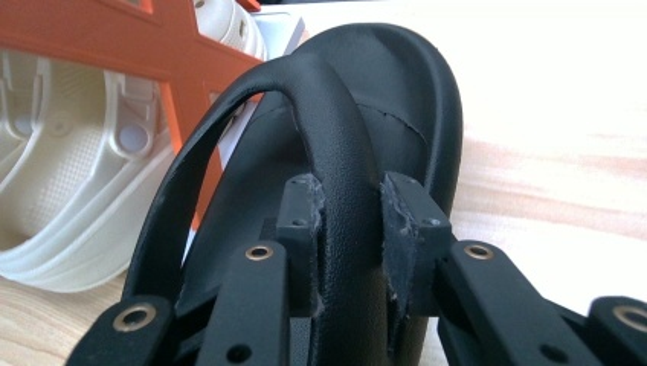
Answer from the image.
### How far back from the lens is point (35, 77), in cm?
22 cm.

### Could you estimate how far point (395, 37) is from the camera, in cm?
17 cm.

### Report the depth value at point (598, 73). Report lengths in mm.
203 mm.

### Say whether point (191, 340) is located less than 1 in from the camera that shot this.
No.

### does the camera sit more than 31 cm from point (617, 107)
No.

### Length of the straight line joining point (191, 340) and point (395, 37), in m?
0.17 m.

